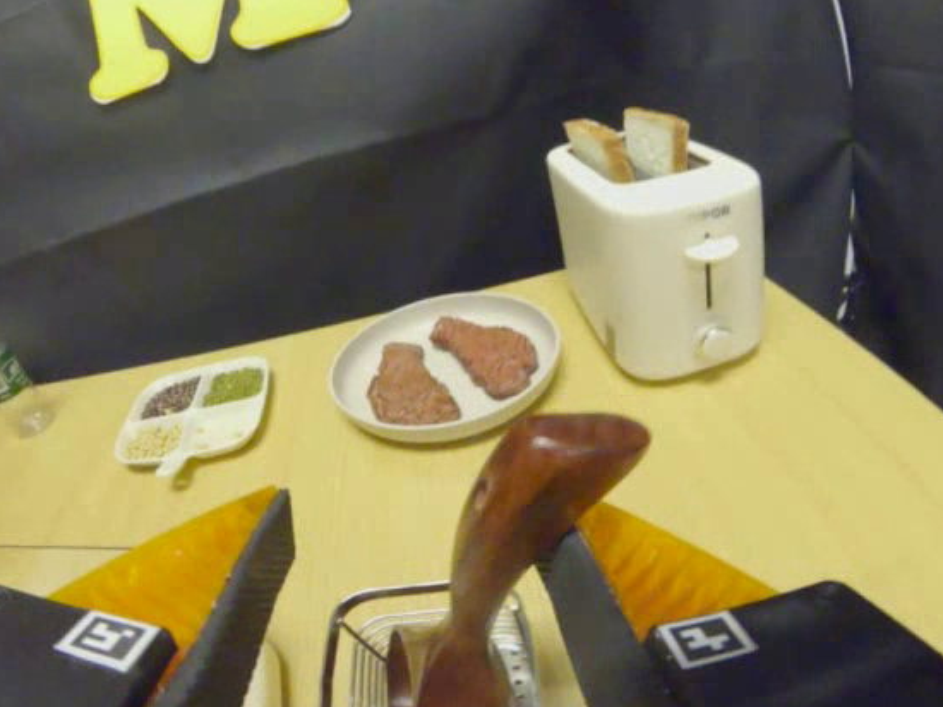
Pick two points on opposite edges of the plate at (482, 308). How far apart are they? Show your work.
Actual size ≈ 20.2 cm
Edges: (329, 387), (559, 349)
Size in the image = √((559 - 329)² + (387 - 349)²) = 233 px
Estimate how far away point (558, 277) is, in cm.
59.0
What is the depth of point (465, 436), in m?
0.39
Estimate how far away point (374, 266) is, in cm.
69.7
